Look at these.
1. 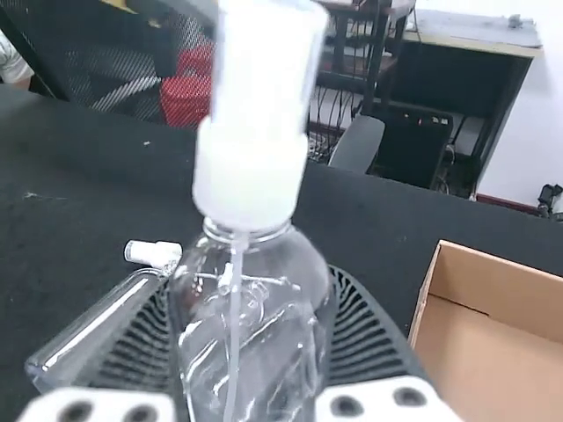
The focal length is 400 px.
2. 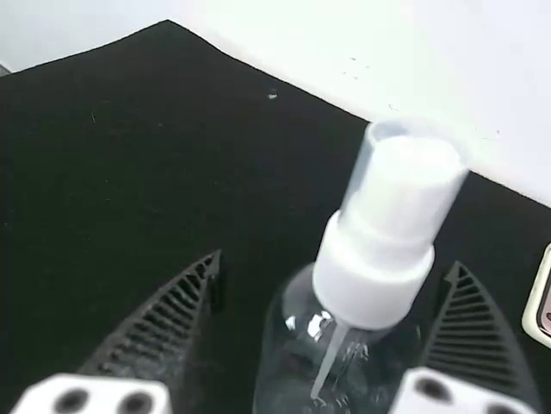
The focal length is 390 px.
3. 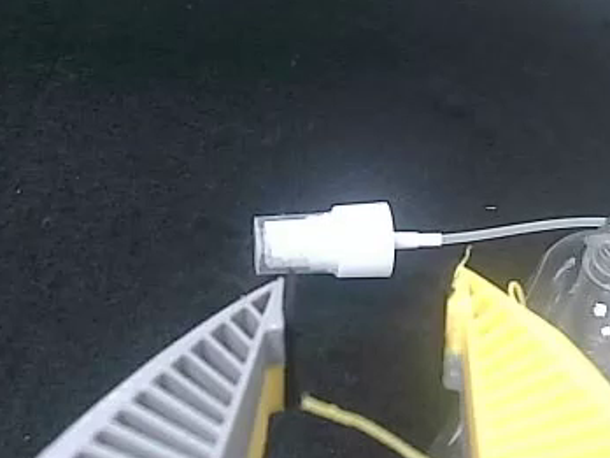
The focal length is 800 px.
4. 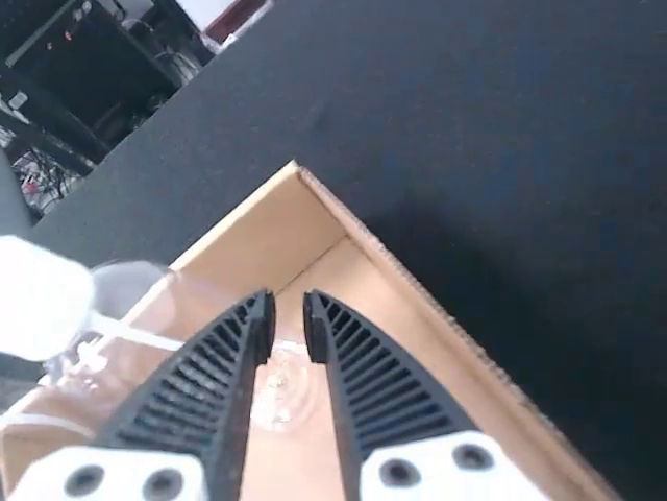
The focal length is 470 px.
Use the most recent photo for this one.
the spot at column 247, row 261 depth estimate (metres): 0.18
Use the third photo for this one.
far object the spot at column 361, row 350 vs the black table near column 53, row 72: black table near column 53, row 72
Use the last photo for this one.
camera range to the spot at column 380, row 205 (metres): 0.20
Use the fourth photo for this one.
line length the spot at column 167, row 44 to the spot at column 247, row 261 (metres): 1.60
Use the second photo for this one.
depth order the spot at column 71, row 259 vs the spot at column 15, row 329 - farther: spot at column 71, row 259
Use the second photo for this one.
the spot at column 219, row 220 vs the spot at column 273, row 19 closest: spot at column 219, row 220
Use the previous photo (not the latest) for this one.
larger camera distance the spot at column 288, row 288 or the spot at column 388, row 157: spot at column 388, row 157
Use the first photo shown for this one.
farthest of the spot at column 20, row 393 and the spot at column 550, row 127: spot at column 550, row 127
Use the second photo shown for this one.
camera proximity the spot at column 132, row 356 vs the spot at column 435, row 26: spot at column 132, row 356
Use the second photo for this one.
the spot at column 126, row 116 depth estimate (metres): 0.31
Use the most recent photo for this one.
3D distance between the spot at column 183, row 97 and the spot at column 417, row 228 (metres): 0.18
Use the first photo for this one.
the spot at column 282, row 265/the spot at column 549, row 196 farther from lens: spot at column 549, row 196
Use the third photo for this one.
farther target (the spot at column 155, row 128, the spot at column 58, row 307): spot at column 155, row 128
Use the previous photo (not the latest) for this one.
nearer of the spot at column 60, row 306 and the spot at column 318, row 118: spot at column 60, row 306
